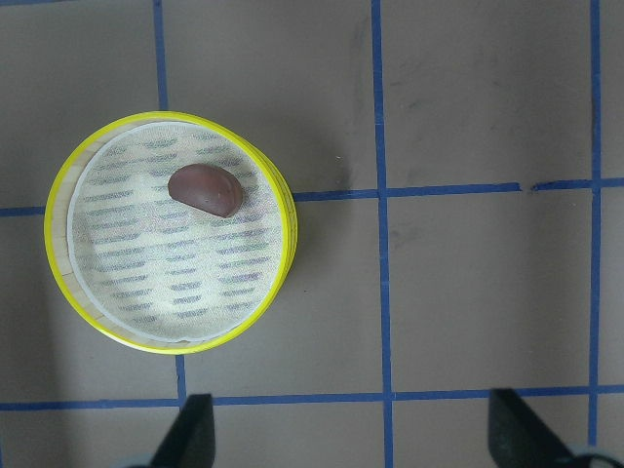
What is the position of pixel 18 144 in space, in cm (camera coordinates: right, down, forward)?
(-34.7, -10.0, 51.9)

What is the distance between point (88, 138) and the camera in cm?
39.4

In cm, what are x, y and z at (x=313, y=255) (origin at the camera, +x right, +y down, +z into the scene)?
(-0.5, 2.9, 51.6)

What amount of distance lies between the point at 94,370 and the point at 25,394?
0.093 m

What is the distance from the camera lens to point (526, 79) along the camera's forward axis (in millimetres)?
489

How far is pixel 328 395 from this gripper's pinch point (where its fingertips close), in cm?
39.4

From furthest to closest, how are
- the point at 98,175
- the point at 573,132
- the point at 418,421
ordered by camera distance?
the point at 418,421, the point at 573,132, the point at 98,175

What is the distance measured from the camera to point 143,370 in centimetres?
53.7

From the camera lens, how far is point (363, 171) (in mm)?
505

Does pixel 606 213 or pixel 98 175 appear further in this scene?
pixel 606 213

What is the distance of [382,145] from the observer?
502 millimetres

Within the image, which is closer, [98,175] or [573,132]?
[98,175]

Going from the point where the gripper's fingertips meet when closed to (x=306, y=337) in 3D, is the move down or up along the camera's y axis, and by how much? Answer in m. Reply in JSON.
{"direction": "down", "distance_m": 0.064}

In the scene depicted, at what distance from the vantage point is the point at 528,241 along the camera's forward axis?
505 mm

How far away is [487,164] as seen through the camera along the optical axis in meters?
0.499

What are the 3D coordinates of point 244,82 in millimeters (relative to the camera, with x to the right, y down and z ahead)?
(-82, -165, 501)

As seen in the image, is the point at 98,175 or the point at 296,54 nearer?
the point at 98,175

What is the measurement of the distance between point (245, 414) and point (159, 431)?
10.8cm

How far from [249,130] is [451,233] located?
0.256m

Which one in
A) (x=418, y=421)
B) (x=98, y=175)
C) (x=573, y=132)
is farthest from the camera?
(x=418, y=421)

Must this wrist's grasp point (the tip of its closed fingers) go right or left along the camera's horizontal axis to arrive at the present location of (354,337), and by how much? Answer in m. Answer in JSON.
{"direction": "right", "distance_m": 0.032}

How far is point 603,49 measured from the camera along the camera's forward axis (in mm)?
483

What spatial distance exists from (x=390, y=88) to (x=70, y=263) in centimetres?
37.2

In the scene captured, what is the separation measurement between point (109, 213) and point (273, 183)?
0.168 meters

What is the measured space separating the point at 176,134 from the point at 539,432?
1.255ft

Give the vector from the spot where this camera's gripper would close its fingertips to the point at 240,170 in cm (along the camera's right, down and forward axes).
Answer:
(-8.4, -11.7, 26.3)

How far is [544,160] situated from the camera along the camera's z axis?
49.6 cm
